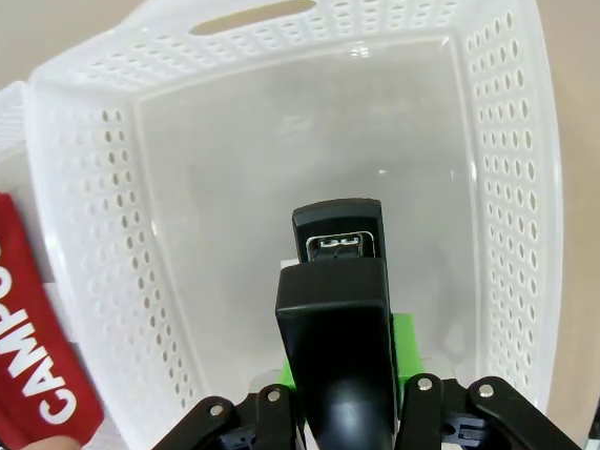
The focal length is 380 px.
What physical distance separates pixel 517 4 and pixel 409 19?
0.056 metres

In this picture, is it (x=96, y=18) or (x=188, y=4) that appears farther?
(x=96, y=18)

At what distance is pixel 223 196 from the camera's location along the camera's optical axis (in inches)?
8.30

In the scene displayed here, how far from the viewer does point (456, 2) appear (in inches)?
5.23

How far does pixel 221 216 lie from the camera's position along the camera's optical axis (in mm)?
213

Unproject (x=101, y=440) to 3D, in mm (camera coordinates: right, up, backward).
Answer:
(-179, -188, -269)

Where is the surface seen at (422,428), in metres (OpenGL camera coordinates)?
(0.030, -0.050, -0.082)

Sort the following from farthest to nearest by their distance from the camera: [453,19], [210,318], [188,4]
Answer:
[210,318], [453,19], [188,4]

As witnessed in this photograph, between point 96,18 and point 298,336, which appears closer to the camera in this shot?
point 298,336

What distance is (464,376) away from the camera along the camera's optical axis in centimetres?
21.2

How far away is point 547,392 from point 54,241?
234 mm

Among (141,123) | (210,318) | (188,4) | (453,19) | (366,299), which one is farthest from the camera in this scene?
(210,318)

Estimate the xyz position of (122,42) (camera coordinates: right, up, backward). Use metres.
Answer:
(-0.073, 0.075, -0.133)

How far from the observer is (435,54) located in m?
0.176

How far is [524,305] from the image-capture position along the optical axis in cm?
14.6

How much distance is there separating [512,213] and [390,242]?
0.229 feet

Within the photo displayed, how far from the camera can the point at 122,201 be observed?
0.647ft

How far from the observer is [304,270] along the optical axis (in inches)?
3.80

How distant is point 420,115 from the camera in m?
0.185

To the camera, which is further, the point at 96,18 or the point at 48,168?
the point at 96,18

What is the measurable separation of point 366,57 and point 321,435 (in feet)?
0.566

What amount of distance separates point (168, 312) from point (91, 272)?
0.066 meters

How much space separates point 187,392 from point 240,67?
0.202m
